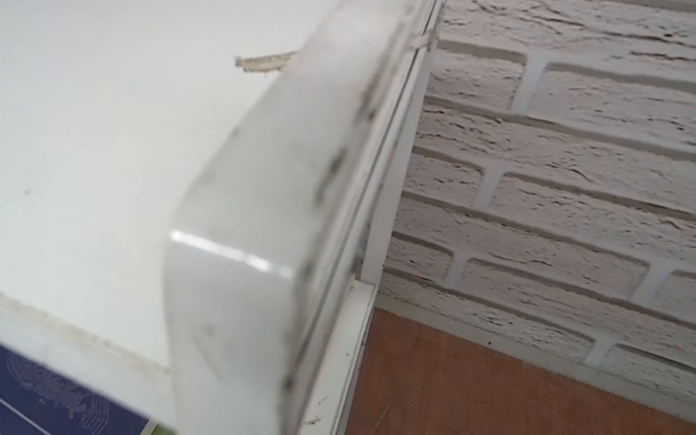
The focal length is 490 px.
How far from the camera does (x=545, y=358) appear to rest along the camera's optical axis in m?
0.546

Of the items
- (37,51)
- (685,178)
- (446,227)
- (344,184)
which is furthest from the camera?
(446,227)

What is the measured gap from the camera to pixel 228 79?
0.364 ft

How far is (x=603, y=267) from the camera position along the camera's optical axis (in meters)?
0.491

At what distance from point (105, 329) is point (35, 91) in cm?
6.8

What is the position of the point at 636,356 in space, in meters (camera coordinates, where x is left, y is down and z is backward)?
(-0.255, 0.119, -0.531)

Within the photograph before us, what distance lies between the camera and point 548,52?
403mm

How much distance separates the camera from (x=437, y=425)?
450mm

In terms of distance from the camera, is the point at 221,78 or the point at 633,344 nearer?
the point at 221,78

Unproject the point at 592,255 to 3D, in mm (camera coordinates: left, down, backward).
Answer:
(-203, 30, -488)

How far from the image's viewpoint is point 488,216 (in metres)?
0.492

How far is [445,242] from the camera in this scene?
0.516 m

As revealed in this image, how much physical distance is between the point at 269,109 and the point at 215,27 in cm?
8.7

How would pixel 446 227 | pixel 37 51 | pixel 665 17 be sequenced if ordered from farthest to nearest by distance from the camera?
pixel 446 227, pixel 665 17, pixel 37 51

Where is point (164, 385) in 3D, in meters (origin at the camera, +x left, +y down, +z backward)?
(0.024, 0.020, -0.059)

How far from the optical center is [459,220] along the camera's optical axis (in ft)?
1.638

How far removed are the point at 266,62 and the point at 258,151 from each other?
7.3cm

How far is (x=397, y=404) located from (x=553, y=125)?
25.2 centimetres

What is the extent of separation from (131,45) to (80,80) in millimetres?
21

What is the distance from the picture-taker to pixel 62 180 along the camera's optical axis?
78 millimetres

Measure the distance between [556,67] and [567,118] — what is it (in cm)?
3.9

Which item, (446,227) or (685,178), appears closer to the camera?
(685,178)

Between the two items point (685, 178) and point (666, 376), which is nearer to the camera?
point (685, 178)
